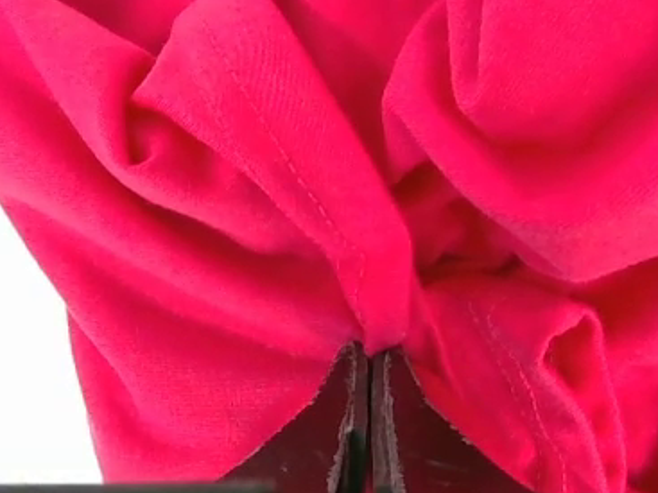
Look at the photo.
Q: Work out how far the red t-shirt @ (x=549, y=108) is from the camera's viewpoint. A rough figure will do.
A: 9 cm
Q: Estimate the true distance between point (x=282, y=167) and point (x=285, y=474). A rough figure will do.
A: 6 cm
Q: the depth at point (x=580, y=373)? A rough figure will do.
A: 13 cm
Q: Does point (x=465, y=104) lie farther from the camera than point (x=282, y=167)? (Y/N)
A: N
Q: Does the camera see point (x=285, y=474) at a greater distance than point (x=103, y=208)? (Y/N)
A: N
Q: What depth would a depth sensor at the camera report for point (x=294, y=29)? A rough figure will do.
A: 13 cm
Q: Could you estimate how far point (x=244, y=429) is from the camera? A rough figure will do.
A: 15 cm
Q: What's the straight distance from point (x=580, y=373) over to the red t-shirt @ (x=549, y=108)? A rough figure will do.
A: 6 cm
